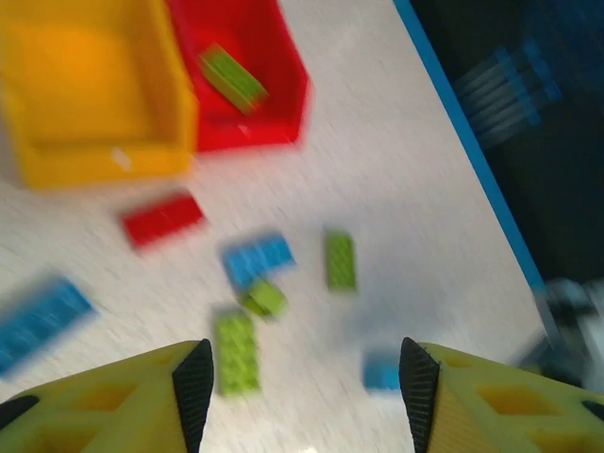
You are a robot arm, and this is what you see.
Does the red brick located at <162, 219> exceed the width that fits between gripper fingers opened to 0.6 inches? Yes or no? Answer: Yes.
To bring the red bin located at <247, 132> to the long blue brick located at <38, 316>, should the robot move it toward the left or the right side of the image? Answer: Left.
How must the red brick located at <162, 219> translate in the camera frame (left/right, up/down, forward/back) to arrive where the slim green brick located at <341, 260> is? Answer in inches. Answer: Right 6.2 inches, down 1.7 inches, forward 3.6 inches.
The short blue brick located at <257, 258> is where the long blue brick located at <38, 316> has to end up. Which way does it move, left or right? Answer: Right.
